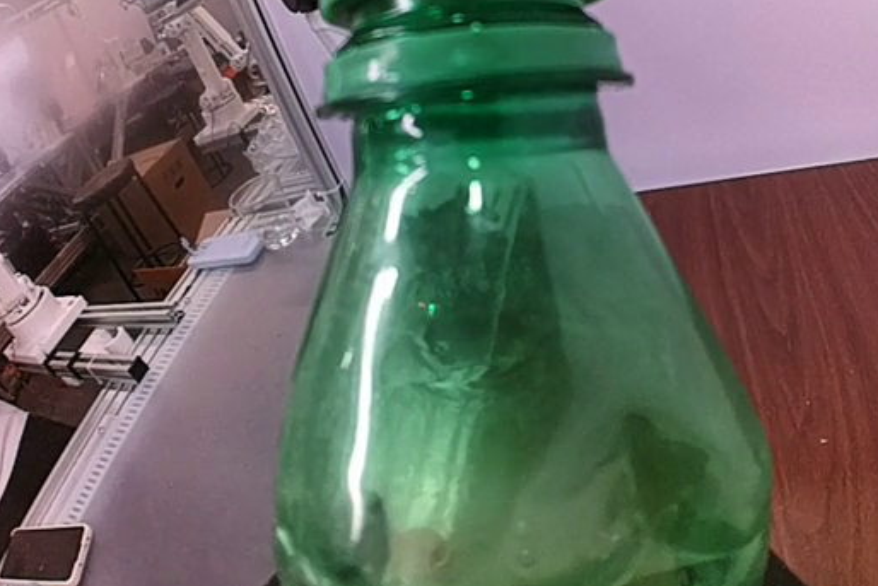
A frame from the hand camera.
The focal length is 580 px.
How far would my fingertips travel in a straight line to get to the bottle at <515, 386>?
It's 0.062 m.

